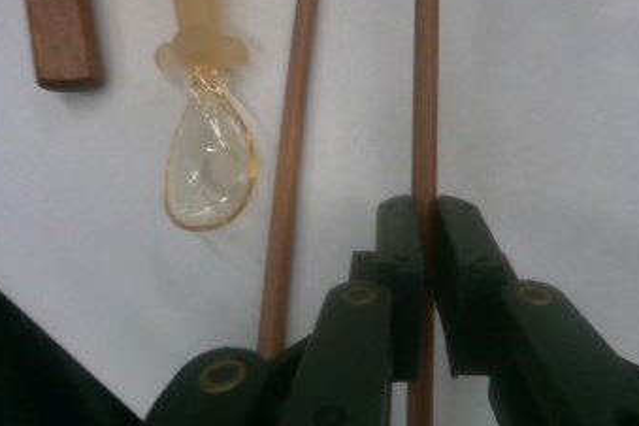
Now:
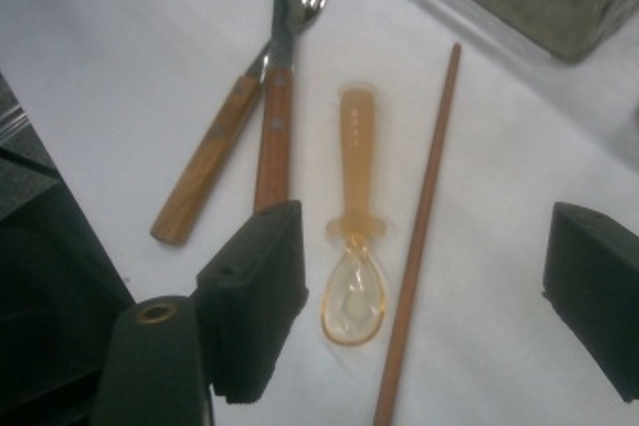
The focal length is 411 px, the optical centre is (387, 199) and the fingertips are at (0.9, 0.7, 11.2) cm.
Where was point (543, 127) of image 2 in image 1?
out of view
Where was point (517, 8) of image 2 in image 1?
out of view
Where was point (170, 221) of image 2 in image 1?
out of view
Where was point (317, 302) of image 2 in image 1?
[160, 175]
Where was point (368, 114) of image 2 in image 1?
out of view
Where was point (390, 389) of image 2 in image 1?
[279, 274]
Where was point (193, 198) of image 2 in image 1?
out of view
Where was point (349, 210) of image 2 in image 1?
[184, 27]
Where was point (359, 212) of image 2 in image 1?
[201, 29]
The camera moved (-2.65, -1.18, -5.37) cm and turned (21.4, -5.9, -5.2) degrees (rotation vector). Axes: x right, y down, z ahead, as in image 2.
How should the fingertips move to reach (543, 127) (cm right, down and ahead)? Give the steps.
In image 1: out of view, so can't triangulate
Depth ≈ 20.6 cm
Right of the camera = (x - centre x) · depth / focal length = (543 - 387) · 20.6 / 411 = 7.8 cm
Down from the camera = (y - centre y) · depth / focal length = (127 - 199) · 20.6 / 411 = -3.6 cm
Offset = (right, down, depth) - fingertips = (7.8, -3.6, 20.6) - (0.9, 0.7, 11.2) = (6.9, -4.3, 9.4) cm
Would the fingertips close on that exact spot? no
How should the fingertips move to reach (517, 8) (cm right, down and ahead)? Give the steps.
In image 1: out of view, so can't triangulate
Depth ≈ 21.4 cm
Right of the camera = (x - centre x) · depth / focal length = (517 - 387) · 21.4 / 411 = 6.8 cm
Down from the camera = (y - centre y) · depth / focal length = (8 - 199) · 21.4 / 411 = -9.9 cm
Offset = (right, down, depth) - fingertips = (6.8, -9.9, 21.4) - (0.9, 0.7, 11.2) = (5.9, -10.6, 10.2) cm
Would the fingertips close on that exact spot? no
